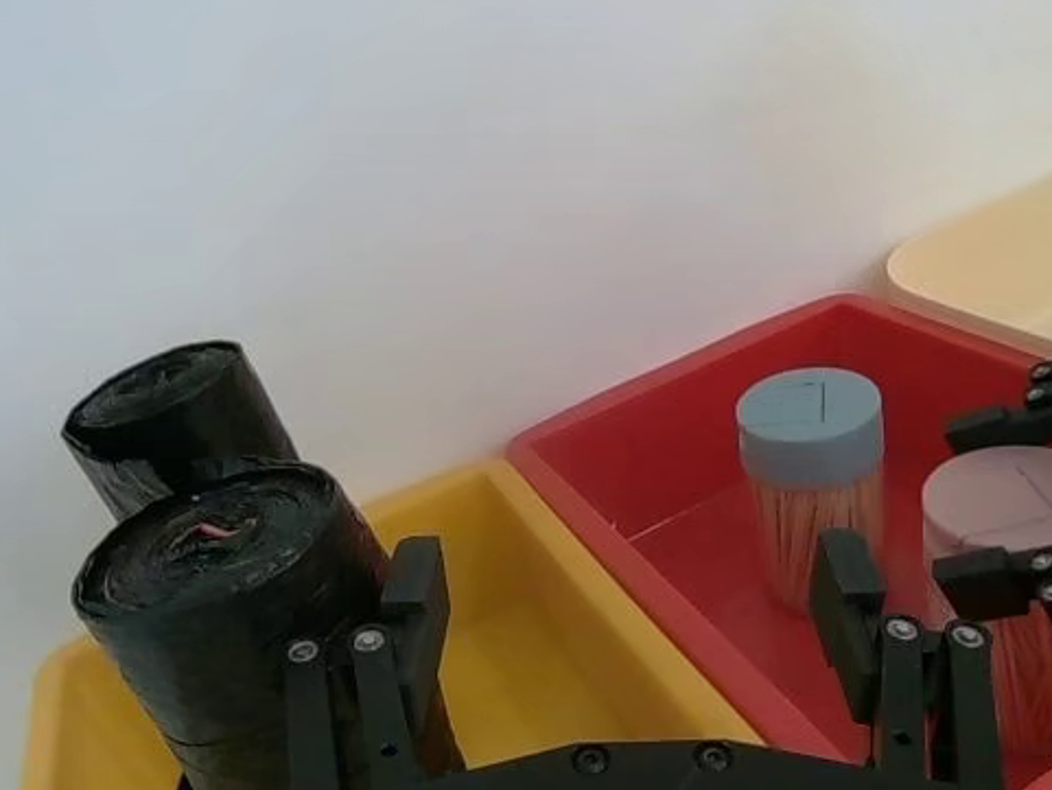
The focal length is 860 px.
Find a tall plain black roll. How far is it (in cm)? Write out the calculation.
Location: (167, 425)
Edge pixels: (77, 458), (265, 393)
Span in the image = √((265 − 77)² + (458 − 393)²) = 199 px
True span ≈ 5.0 cm
Distance = focal length × true span / span in the image = 860 × 5.0 / 199 = 21.6 cm
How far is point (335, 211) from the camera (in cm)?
30.1
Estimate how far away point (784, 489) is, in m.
0.309
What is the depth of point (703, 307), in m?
0.382
